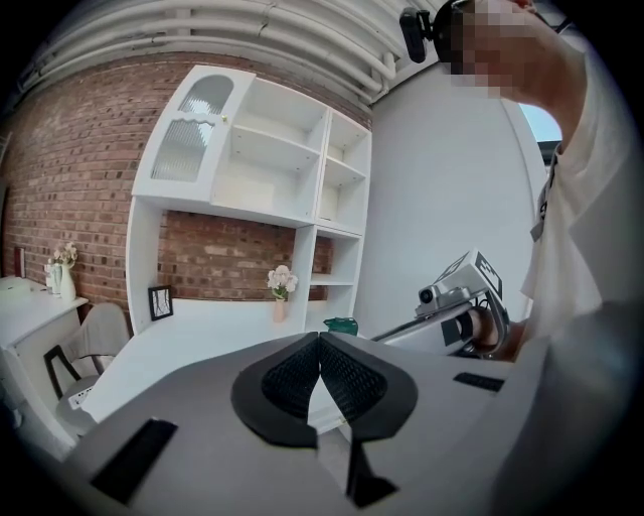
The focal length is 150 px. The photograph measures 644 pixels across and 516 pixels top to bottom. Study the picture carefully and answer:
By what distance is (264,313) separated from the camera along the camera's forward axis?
78.6 cm

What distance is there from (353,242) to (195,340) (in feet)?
2.836

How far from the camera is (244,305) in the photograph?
28.86 inches

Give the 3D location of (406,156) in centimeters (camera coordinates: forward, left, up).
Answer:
(87.7, -60.6, 72.1)

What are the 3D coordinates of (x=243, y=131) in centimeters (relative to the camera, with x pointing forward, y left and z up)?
(45.2, 30.3, 49.5)

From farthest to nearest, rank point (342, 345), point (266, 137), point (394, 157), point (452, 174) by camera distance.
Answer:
point (394, 157)
point (452, 174)
point (266, 137)
point (342, 345)

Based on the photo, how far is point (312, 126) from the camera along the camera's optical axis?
73.3 cm

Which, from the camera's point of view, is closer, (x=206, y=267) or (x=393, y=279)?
(x=206, y=267)

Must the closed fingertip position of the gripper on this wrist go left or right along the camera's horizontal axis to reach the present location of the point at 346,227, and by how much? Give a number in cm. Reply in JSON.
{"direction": "right", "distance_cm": 11.8}

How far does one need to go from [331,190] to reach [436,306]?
91.4cm

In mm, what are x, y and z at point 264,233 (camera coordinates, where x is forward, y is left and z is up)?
(823, 319, 141)

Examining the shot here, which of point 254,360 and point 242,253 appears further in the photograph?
point 242,253

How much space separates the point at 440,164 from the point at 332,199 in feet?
2.338

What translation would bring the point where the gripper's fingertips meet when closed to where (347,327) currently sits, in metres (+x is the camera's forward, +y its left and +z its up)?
(0.549, -0.117, -0.265)

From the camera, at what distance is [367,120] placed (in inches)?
44.43

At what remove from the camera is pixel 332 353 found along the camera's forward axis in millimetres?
87

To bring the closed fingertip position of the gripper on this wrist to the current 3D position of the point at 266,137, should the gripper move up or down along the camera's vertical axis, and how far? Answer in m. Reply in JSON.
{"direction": "up", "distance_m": 0.542}

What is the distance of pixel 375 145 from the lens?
3.615 ft

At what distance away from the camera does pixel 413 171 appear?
0.839m

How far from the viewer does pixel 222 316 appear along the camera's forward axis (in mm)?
676

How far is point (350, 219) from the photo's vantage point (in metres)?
0.841

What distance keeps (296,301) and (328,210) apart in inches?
22.84

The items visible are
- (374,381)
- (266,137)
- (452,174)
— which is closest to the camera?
(374,381)

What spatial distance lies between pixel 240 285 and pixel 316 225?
54.0 centimetres

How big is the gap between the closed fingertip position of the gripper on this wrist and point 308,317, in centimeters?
78.7

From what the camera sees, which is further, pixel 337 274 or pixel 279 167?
pixel 337 274

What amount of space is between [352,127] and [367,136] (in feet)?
0.360
